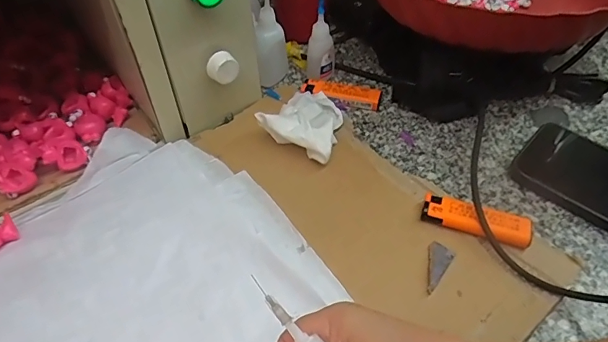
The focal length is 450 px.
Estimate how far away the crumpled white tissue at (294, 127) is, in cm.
42.0
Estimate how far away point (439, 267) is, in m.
0.325
